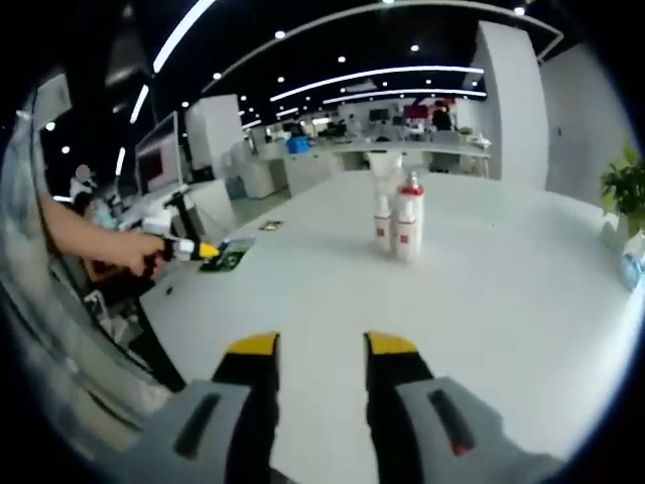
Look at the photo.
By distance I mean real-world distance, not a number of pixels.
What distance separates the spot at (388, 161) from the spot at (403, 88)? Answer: 601.3 cm.
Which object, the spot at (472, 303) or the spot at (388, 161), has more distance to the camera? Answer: The spot at (388, 161).
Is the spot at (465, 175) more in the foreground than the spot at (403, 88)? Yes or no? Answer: Yes.
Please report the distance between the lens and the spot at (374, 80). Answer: 442.2 cm.
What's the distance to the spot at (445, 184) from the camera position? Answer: 73.8 cm.
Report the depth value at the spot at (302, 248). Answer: 46.4 cm.
